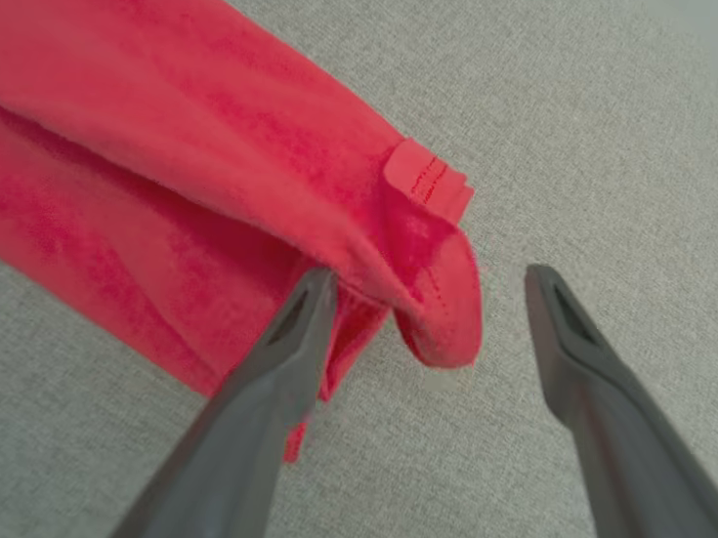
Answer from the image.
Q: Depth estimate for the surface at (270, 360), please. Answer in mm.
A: 79 mm
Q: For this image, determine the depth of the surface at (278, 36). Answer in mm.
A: 194 mm
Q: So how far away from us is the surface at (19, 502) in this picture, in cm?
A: 14.5 cm
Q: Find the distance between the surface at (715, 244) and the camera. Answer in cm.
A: 25.1 cm
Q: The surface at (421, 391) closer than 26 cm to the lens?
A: yes
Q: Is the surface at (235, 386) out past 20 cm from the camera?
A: no
